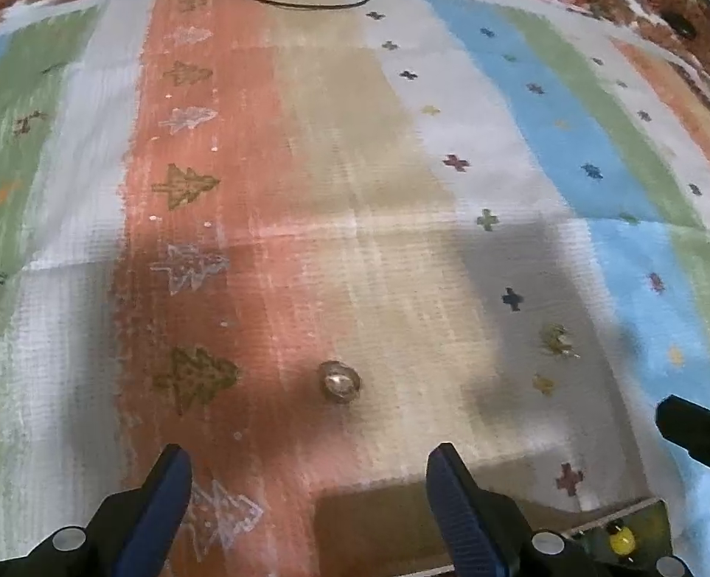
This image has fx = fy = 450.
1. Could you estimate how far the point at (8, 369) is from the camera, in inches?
7.5 inches
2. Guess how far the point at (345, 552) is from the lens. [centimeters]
18.1 centimeters
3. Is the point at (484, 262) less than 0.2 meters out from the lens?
no
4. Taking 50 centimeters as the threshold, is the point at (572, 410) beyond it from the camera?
no
